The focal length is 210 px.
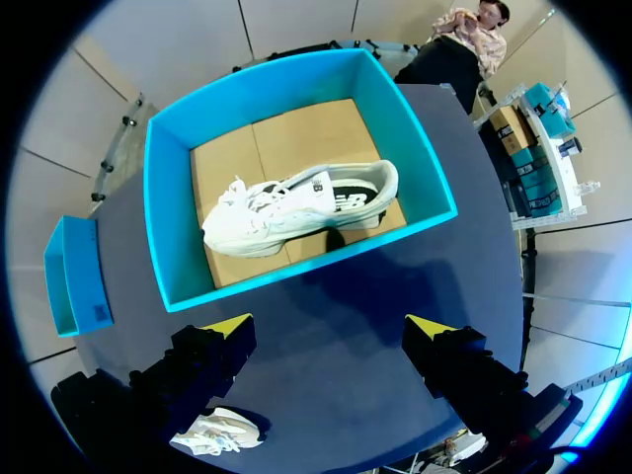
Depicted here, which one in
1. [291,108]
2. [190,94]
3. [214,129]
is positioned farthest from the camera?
[291,108]

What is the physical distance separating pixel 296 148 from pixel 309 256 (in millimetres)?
193

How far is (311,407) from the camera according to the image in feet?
1.057

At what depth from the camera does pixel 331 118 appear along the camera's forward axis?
35.0 centimetres

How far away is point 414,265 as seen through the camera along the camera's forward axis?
351mm

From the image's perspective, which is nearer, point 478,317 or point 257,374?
point 257,374

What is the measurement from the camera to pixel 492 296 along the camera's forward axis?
1.186ft

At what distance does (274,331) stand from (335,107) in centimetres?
43.8

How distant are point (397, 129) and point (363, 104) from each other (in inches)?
4.45

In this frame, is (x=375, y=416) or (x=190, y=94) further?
(x=375, y=416)

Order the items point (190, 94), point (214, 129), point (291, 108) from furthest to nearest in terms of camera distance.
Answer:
point (291, 108)
point (214, 129)
point (190, 94)

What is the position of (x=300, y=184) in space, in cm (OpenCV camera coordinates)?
(-3.6, -7.2, 24.7)

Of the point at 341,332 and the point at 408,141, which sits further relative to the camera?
the point at 341,332

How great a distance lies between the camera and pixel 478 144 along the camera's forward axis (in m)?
0.383

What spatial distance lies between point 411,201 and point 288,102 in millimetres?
285

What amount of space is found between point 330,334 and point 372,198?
0.234m

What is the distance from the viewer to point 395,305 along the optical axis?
34.5 cm

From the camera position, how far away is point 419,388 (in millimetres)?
338

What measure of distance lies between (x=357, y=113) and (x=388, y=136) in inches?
4.46

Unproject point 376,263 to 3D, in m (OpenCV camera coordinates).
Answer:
(0.079, 0.034, 0.346)

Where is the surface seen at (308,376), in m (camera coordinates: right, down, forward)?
(-0.040, 0.248, 0.327)

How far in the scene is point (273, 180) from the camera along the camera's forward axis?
1.108 feet

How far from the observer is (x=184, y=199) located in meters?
0.289
